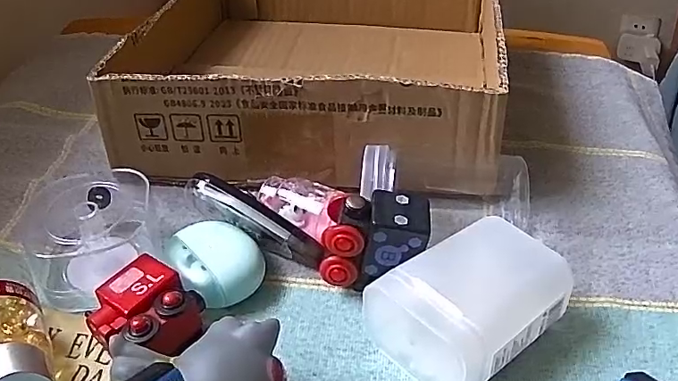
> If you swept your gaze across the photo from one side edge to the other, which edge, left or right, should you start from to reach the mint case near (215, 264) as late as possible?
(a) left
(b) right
(b) right
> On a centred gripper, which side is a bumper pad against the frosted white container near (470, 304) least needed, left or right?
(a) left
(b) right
(a) left
